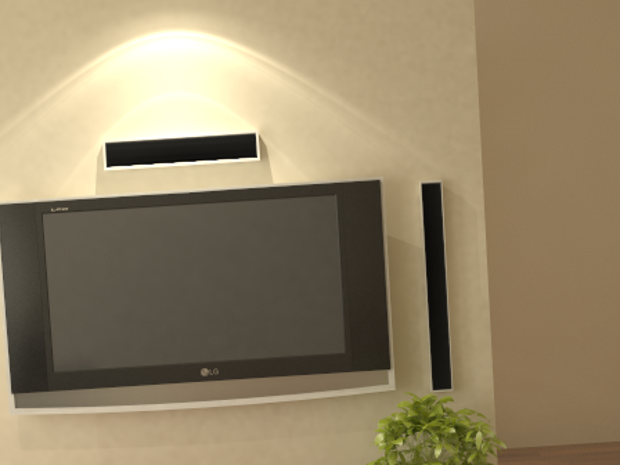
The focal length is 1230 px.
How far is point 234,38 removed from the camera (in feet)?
14.5

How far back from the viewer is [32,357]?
427cm

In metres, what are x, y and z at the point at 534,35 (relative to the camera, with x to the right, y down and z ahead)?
(1.39, -1.22, 7.82)

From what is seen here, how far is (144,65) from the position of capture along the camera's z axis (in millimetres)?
4404

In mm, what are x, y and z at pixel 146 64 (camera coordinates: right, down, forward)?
(-589, -603, 4404)

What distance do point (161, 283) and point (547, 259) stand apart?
4069mm

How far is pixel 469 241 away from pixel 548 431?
3686mm

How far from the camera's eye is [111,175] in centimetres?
440

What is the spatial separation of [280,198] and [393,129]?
50 centimetres

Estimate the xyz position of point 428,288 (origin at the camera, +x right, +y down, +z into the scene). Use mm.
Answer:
(424, 203, 4463)

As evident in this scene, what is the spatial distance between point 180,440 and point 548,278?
3965mm

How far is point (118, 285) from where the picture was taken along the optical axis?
14.1ft

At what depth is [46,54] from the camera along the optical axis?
437 cm

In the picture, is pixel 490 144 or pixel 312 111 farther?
pixel 490 144

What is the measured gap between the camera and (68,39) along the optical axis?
173 inches

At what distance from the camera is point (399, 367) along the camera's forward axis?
450 centimetres

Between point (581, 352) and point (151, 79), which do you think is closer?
point (151, 79)

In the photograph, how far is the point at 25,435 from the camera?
4.39 meters

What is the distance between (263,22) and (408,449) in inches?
64.3

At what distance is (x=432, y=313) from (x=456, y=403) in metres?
0.35
